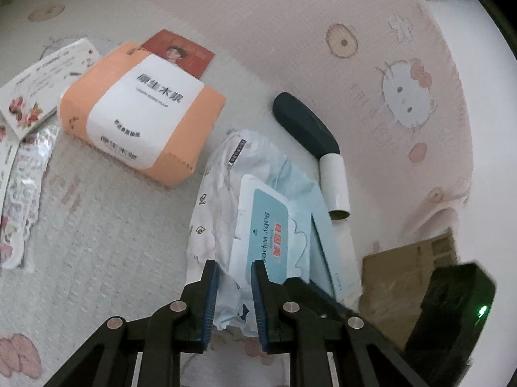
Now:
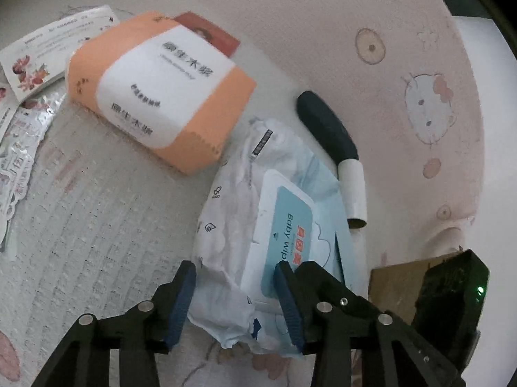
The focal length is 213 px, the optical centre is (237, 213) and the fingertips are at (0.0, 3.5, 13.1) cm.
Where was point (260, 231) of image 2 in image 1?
[241, 228]
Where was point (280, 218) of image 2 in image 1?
[258, 216]
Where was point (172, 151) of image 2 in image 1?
[155, 169]
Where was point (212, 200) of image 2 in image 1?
[199, 206]
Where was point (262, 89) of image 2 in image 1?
[238, 97]
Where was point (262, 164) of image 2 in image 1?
[239, 170]
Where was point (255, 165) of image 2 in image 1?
[232, 172]
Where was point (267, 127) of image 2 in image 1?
[241, 137]
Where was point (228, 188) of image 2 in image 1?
[212, 194]
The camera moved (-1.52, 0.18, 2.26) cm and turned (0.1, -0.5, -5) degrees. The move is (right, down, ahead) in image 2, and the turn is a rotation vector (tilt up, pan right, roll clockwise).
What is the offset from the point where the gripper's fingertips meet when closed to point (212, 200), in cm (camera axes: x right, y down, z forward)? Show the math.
Same point in image 1: (199, 206)
Lens distortion: too large to triangulate
Estimated depth ≈ 12.8 cm
Right of the camera = (x - centre x) * depth / focal length = (212 - 237) * 12.8 / 213 = -1.5 cm
Down from the camera = (y - centre y) * depth / focal length = (200 - 213) * 12.8 / 213 = -0.8 cm
Offset = (right, down, depth) - fingertips = (-1.5, -0.8, 12.8) - (0.0, 3.5, 13.1) = (-1.5, -4.3, -0.3) cm
Between the fingers? no
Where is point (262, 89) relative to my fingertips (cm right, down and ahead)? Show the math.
Same point in image 1: (238, 97)
Lens distortion: too large to triangulate
Estimated depth ≈ 23.0 cm
Right of the camera ≈ 3.1 cm
Down from the camera ≈ -15.3 cm
Offset = (right, down, depth) - fingertips = (3.1, -15.3, 23.0) - (0.0, 3.5, 13.1) = (3.1, -18.8, 9.9) cm
Between the fingers? no
